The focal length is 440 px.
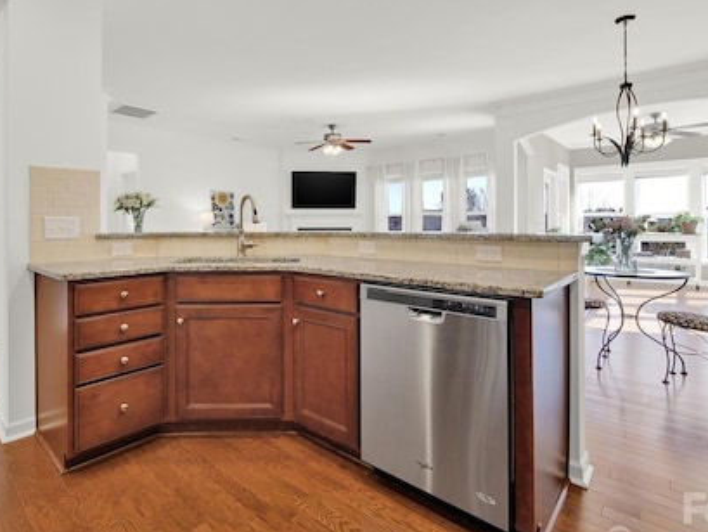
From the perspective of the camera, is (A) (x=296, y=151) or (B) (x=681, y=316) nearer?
(B) (x=681, y=316)

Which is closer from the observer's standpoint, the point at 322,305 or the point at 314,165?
the point at 322,305

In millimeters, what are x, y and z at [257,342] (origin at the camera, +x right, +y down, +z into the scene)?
(-530, 394, 2334)

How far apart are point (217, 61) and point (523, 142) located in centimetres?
419

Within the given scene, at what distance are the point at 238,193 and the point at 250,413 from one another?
645cm

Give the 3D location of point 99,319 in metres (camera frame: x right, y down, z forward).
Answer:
(-1.21, 0.25, 1.98)

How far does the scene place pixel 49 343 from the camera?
6.99 ft

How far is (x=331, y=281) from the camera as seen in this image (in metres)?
2.16

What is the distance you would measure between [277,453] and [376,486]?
52cm

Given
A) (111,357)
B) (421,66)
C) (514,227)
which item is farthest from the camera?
(514,227)

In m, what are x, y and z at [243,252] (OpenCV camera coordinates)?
(-0.74, -0.10, 2.81)

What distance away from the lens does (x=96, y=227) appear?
8.28 ft

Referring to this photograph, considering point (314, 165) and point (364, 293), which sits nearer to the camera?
point (364, 293)

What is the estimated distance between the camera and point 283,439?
7.89 ft

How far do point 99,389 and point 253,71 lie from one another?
3627 mm

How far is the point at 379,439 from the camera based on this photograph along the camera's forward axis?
2.04 m

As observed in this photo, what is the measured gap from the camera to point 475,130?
306 inches

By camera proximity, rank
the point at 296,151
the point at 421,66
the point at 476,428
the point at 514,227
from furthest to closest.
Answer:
the point at 296,151, the point at 514,227, the point at 421,66, the point at 476,428

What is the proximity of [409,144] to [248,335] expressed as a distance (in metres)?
7.41

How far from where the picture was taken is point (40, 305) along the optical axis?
2.22 meters

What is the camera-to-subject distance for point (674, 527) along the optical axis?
6.30ft

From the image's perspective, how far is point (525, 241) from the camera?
220 cm

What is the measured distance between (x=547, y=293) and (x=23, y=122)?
106 inches
